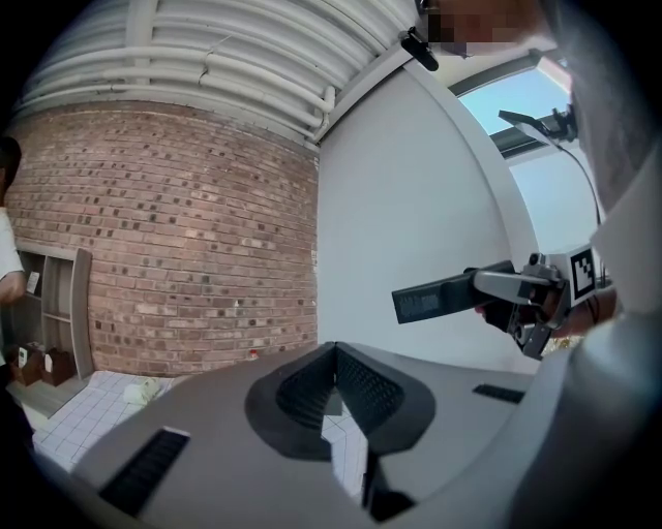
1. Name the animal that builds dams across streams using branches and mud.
The beaver builds dams across streams using branches and mud.
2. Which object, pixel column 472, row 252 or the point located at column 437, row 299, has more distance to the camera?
pixel column 472, row 252
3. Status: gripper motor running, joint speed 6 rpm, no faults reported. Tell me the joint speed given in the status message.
The joint speed is 6 rpm.
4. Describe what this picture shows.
A fisheye view from a gripper shows a room with a red brick wall, a plain pale wall, white pipes along the ceiling, a shelf unit on the left, part of a person at the left edge, and another person on the right with a gripper-like device.
